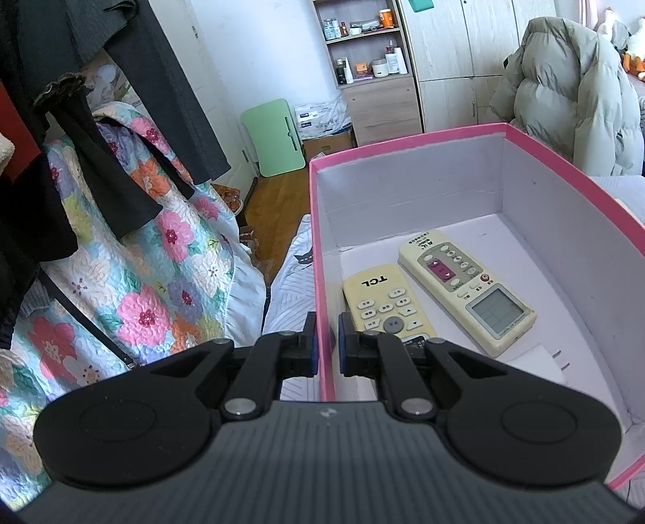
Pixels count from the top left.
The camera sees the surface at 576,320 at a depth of 7.0 inches.
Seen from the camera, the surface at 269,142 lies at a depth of 86.1 inches.
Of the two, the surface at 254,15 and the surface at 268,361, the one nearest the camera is the surface at 268,361.
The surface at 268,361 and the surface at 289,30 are 84.4 inches apart.
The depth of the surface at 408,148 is 10.2 inches.
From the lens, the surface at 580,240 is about 6.7 inches away.
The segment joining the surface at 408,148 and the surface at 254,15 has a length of 79.8 inches.
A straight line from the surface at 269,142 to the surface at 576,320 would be 89.9 inches long.
